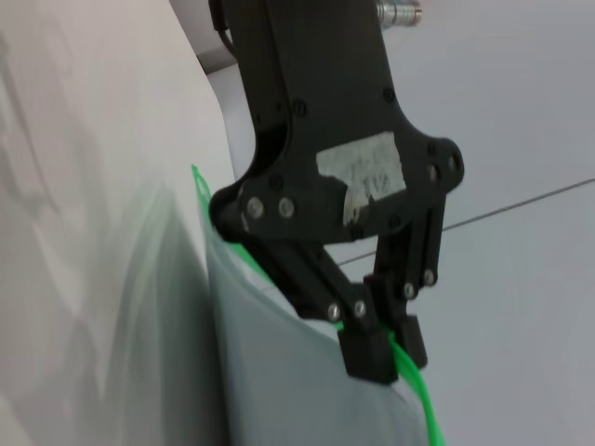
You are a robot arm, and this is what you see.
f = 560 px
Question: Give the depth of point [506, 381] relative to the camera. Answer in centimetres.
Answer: around 46.7 centimetres

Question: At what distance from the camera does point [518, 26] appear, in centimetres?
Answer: around 66.7 centimetres

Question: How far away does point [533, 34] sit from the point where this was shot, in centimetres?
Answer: around 65.6 centimetres

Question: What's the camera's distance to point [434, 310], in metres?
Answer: around 0.516 metres

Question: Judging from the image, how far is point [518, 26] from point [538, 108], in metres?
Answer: around 0.127 metres

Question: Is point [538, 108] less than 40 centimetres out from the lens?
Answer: no

